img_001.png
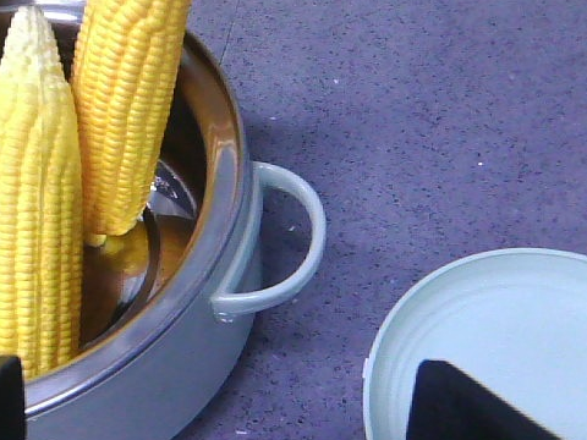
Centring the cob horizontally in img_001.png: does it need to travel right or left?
right
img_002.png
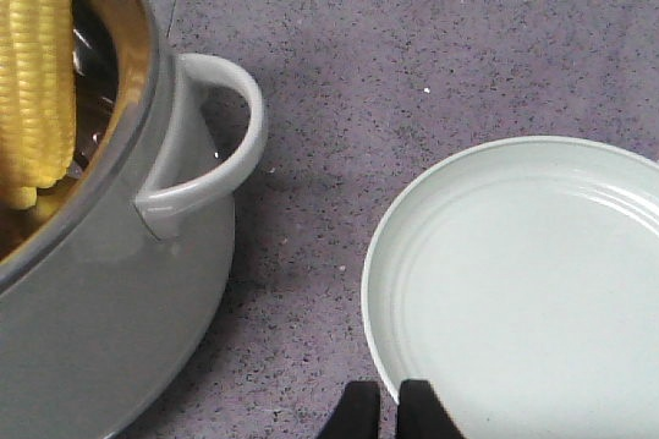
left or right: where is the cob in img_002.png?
left
